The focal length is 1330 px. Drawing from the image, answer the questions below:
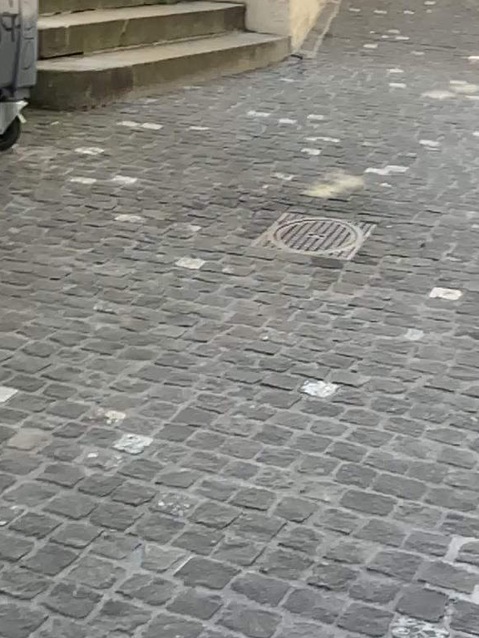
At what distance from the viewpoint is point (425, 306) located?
410 cm

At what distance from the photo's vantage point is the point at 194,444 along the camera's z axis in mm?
3069

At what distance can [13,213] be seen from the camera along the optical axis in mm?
4827

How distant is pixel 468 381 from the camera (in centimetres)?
355

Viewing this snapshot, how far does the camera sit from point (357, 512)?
9.19 ft

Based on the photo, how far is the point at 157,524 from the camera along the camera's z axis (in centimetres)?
270

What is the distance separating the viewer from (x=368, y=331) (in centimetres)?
386
